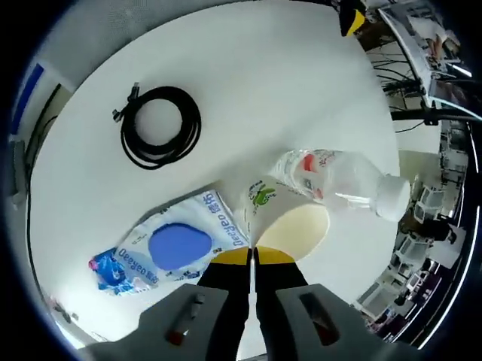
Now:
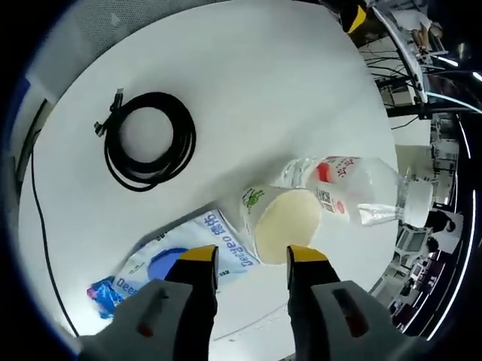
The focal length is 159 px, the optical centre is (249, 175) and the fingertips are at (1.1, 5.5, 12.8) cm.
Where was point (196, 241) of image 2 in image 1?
[195, 217]
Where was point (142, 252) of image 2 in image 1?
[146, 224]
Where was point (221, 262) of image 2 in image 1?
[215, 240]
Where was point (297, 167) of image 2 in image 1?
[289, 157]
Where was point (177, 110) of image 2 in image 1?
[186, 103]
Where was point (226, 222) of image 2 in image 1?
[222, 202]
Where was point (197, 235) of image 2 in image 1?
[198, 212]
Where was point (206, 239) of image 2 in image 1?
[205, 216]
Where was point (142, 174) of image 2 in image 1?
[152, 156]
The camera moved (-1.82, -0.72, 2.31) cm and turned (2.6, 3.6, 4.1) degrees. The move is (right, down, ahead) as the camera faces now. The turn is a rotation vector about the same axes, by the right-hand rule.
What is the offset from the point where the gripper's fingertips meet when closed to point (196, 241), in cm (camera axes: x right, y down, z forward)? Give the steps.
Match in image 1: (195, 217)
Lens distortion: too large to triangulate
Estimated depth ~ 17.6 cm
Right of the camera ~ -6.5 cm
Down from the camera ~ 8.1 cm
Offset = (right, down, depth) - fingertips = (-6.5, 8.1, 17.6) - (1.1, 5.5, 12.8) = (-7.6, 2.6, 4.8) cm
If I closed now, would that point be between the fingertips? no
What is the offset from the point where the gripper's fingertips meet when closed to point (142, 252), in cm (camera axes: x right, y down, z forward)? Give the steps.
Match in image 1: (146, 224)
Lens distortion: too large to triangulate
Estimated depth ~ 14.8 cm
Right of the camera ~ -13.4 cm
Down from the camera ~ 9.7 cm
Offset = (right, down, depth) - fingertips = (-13.4, 9.7, 14.8) - (1.1, 5.5, 12.8) = (-14.5, 4.2, 2.0) cm
If I closed now, would that point be between the fingertips? no
